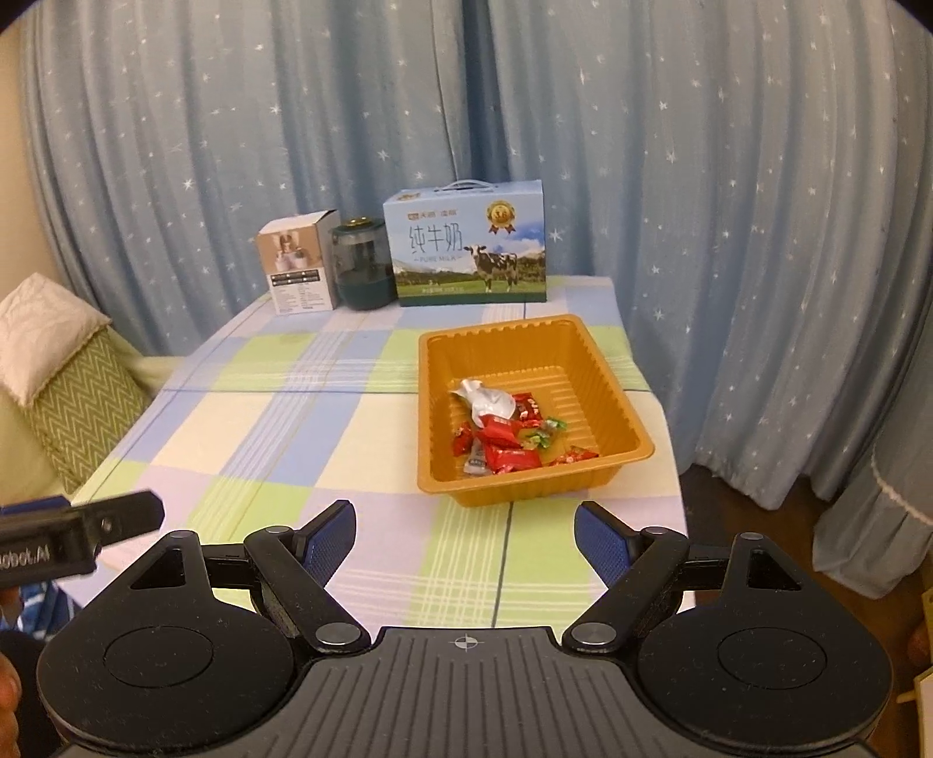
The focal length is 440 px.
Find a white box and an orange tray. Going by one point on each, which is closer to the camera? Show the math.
White box: at (299, 266), depth ≈ 79.0 cm
Orange tray: at (606, 384), depth ≈ 46.6 cm
Comparison: 46.6 < 79.0
Closer to the camera: orange tray
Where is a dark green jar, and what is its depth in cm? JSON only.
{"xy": [362, 262], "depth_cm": 78.1}
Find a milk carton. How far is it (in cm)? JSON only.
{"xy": [469, 245], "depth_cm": 73.1}
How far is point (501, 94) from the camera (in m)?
0.693
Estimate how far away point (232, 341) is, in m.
0.788
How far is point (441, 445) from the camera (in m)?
0.455
